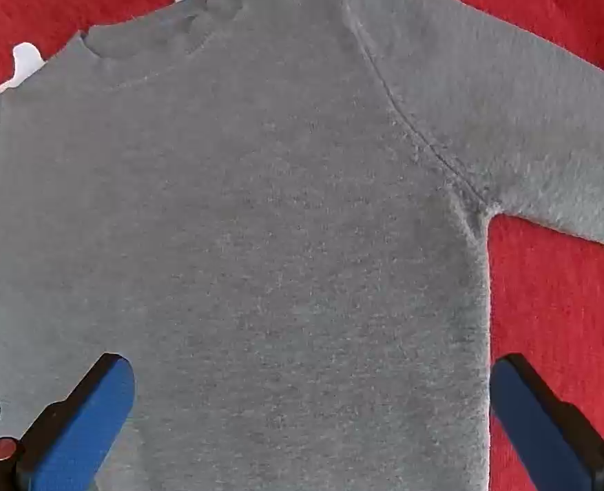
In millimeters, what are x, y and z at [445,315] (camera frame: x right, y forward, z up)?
(72, 203, -35)

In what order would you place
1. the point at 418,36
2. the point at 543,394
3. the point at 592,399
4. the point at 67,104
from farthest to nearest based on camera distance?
the point at 67,104 → the point at 418,36 → the point at 592,399 → the point at 543,394

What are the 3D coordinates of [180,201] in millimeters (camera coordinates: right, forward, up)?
(-75, 252, 27)

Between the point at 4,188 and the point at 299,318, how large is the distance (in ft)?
0.914

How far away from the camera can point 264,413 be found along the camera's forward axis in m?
0.215

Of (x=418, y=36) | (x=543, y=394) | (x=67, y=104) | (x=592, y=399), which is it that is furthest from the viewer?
(x=67, y=104)

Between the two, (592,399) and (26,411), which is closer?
(592,399)

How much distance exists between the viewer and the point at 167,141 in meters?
0.266

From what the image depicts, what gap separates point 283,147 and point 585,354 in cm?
21.4

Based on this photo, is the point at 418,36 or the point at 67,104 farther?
the point at 67,104

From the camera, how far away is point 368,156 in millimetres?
233

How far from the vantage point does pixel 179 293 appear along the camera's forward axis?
23.8 cm

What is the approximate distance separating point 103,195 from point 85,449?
21.8 cm

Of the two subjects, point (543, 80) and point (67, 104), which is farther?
point (67, 104)

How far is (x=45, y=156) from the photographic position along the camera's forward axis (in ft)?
0.962

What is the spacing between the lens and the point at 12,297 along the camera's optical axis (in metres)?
0.270

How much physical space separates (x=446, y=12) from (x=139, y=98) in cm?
22.7

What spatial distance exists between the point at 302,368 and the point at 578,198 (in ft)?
0.595

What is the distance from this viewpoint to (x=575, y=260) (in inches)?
8.13

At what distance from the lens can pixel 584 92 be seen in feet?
0.721

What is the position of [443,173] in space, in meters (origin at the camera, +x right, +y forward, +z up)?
(0.077, 0.220, 0.039)

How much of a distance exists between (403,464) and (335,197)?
149mm

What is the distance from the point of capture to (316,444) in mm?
207
